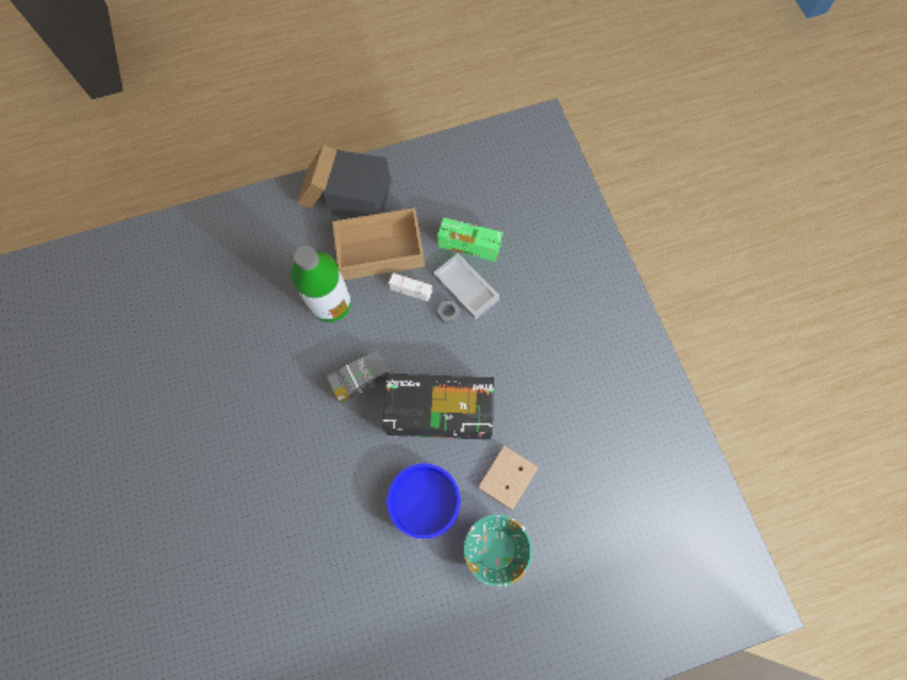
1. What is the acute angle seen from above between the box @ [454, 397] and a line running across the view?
3 degrees.
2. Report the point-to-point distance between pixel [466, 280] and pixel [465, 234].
73 mm.
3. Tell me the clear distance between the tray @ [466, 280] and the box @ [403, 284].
19 mm.
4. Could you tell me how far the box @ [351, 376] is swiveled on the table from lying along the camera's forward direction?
64 degrees.
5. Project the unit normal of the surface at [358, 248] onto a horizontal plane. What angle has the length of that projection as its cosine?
90 degrees.
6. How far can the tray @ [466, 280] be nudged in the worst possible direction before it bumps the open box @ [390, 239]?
24 mm.
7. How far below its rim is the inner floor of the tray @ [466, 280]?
12 mm.
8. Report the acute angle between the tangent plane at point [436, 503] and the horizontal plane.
0 degrees.
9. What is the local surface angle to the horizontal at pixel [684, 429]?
0 degrees.
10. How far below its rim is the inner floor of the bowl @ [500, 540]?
40 mm.
